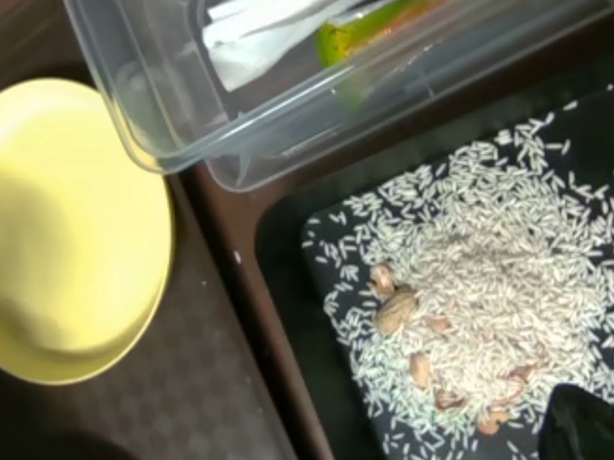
Should someone behind the camera, looking the same way, grab the dark brown tray at [156, 440] with their left or right hand if they want to reach across their body? Answer in JSON.
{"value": "right"}
If this photo were flipped top-to-bottom, on which side of centre would the yellow plate at [53, 213] be: right or left? Answer in JSON.
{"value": "left"}
